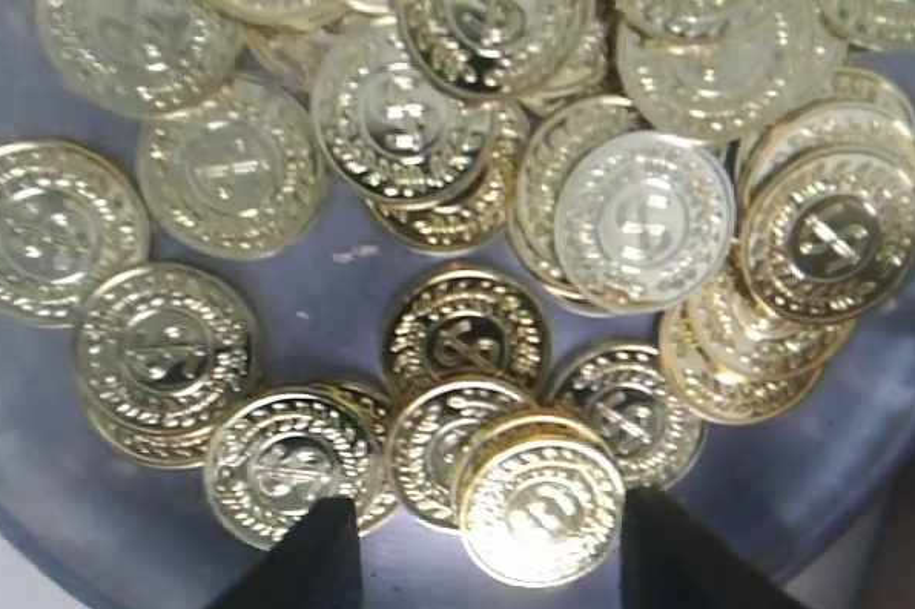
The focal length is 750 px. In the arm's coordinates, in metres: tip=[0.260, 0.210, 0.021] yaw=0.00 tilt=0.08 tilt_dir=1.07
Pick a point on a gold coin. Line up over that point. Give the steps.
Gold coin: at (723, 398)
Spot straight below the gripper: (478, 467)
Error right in the picture: about 0.049 m
Error up in the picture: about 0.014 m
Picture right, in the arm's axes = (cos(yaw), sin(yaw)) = (cos(0.00), sin(0.00)) = (1.000, 0.000)
Picture up, in the arm's axes = (-sin(yaw), cos(yaw)) = (0.000, 1.000)
Move = error right * picture right + error up * picture up = 0.049 * (1.000, 0.000) + 0.014 * (0.000, 1.000) = (0.049, 0.014) m
Goal = tip + move = (0.260, 0.210) + (0.049, 0.014) = (0.309, 0.224) m
Distance to move = sqrt(0.049^2 + 0.014^2) = 0.051 m
Lined up to begin with (within 0.02 m)? 0.051 >= 0.02, so no
